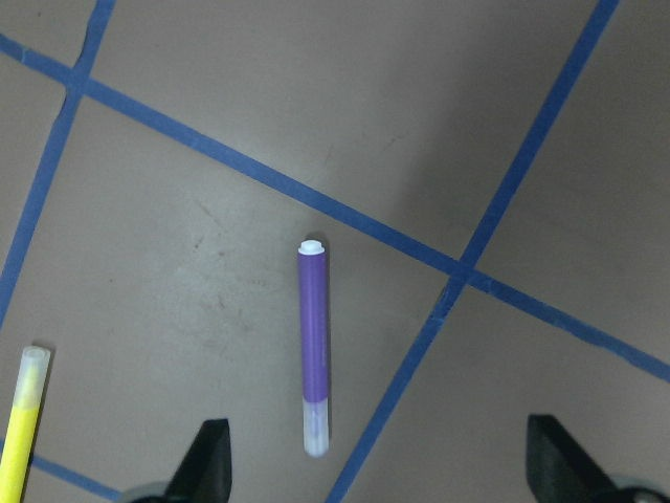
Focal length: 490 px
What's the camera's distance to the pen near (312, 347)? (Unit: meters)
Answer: The camera is 0.289 meters from the pen near (312, 347).
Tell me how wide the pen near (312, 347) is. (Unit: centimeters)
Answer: I'd say 1.7 centimeters.
